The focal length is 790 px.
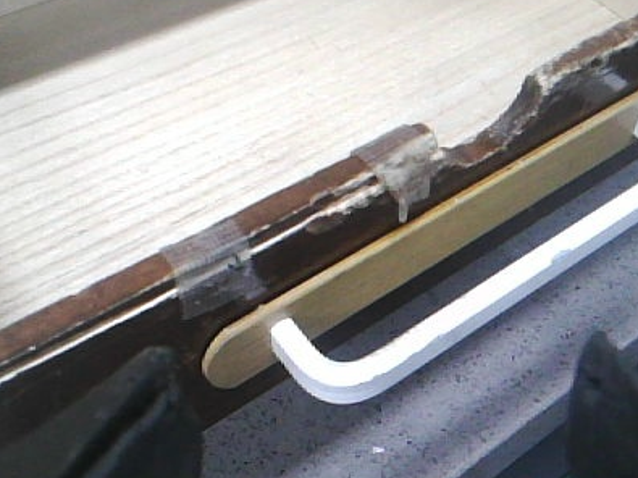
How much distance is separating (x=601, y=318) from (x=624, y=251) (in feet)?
0.16

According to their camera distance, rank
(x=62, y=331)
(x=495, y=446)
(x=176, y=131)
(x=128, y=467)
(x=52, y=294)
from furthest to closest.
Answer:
(x=495, y=446), (x=176, y=131), (x=52, y=294), (x=62, y=331), (x=128, y=467)

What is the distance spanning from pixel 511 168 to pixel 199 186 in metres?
0.12

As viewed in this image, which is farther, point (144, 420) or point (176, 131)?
point (176, 131)

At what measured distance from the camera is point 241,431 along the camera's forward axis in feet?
1.21

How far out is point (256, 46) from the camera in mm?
355

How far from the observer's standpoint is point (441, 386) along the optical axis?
37.5cm

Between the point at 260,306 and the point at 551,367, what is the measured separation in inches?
8.18

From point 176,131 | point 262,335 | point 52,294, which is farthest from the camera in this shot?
point 176,131

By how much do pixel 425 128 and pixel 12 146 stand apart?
179mm

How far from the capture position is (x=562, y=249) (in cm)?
23.8

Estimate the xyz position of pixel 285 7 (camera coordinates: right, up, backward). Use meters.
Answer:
(-0.016, 0.108, -0.371)

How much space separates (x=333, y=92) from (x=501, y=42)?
0.08 m

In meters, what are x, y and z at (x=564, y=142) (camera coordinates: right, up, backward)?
(0.080, 0.032, -0.254)

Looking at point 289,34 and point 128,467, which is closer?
point 128,467

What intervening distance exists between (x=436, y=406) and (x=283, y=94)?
159 millimetres

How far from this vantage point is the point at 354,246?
22.5 centimetres

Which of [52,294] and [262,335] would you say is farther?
[52,294]

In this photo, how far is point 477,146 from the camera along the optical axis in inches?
9.41

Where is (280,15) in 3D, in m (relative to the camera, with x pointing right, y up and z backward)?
(-0.018, 0.103, -0.368)

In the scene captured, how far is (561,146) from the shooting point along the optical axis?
0.25 metres

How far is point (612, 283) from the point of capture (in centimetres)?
40.5

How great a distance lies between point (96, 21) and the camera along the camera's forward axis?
36.8cm
